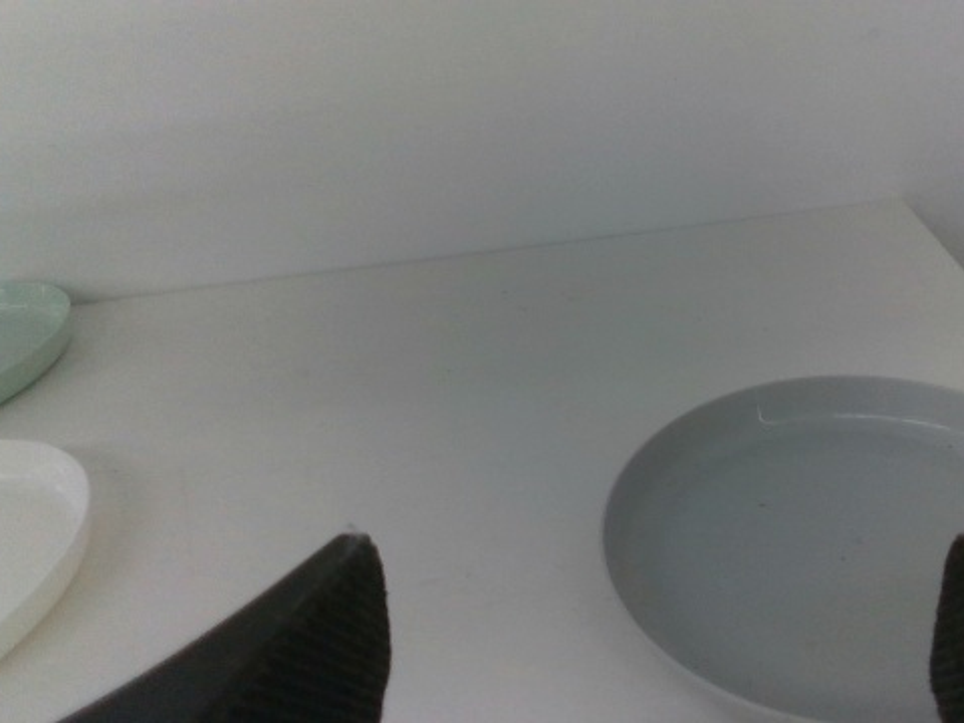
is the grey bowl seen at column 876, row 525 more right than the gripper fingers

yes

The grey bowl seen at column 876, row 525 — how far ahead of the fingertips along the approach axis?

about 218 mm

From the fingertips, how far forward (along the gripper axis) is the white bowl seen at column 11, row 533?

about 255 mm

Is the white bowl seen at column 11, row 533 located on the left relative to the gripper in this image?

yes

